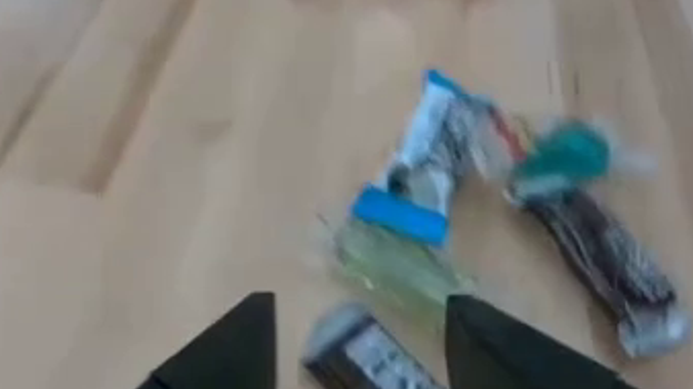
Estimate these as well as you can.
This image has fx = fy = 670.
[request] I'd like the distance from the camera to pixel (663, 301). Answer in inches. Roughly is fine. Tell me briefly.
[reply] Around 9 inches.
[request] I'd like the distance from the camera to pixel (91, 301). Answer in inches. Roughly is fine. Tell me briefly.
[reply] Around 8 inches.
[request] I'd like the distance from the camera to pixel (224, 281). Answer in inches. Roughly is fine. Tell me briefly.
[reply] Around 9 inches.
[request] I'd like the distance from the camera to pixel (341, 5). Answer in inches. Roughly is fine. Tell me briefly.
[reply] Around 13 inches.
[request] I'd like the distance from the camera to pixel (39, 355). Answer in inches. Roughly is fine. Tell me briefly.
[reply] Around 8 inches.
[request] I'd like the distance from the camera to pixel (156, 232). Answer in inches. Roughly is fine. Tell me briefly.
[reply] Around 9 inches.
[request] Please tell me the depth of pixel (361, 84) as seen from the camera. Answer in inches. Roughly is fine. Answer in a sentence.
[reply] It's roughly 12 inches from the lens.
